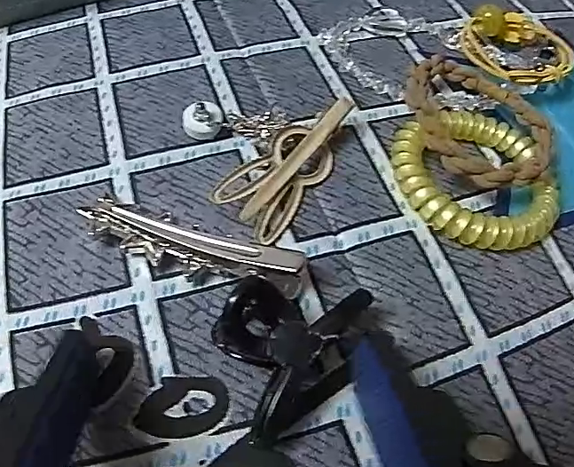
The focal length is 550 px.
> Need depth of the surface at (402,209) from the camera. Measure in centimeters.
15.8 centimeters
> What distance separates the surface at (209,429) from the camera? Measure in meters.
0.118 meters
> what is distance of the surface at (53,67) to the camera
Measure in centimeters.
18.2 centimeters
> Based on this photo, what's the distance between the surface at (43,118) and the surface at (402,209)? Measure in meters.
0.120 meters
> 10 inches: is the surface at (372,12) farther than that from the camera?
no
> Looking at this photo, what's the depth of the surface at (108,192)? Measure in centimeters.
15.3 centimeters
